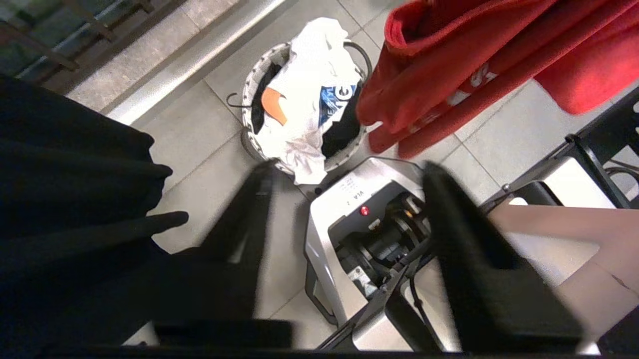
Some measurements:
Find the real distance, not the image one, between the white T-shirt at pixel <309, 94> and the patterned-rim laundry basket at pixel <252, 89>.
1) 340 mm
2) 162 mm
2)
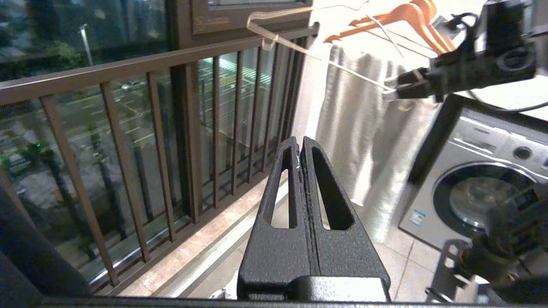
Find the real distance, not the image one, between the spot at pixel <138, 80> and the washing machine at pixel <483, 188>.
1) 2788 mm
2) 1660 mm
2)
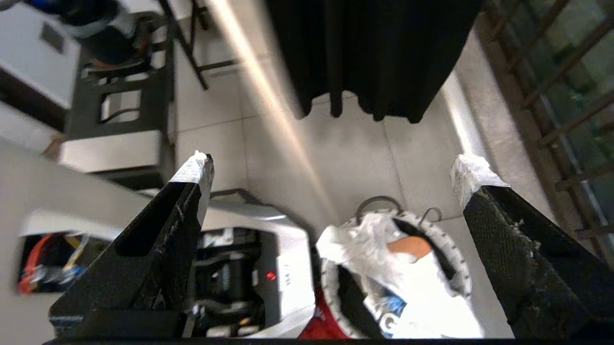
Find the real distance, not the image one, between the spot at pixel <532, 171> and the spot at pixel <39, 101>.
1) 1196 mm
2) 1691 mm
2)
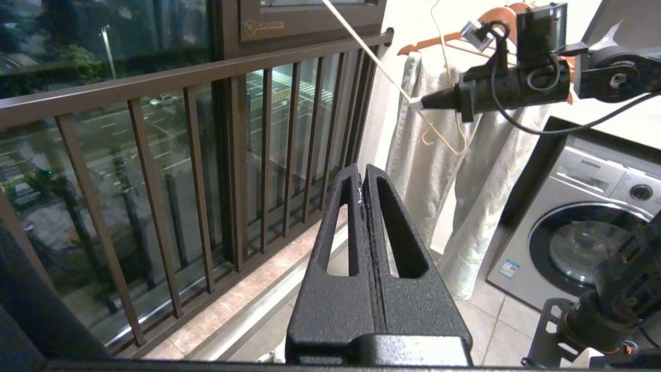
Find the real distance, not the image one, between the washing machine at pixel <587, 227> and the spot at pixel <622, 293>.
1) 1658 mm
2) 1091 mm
2)
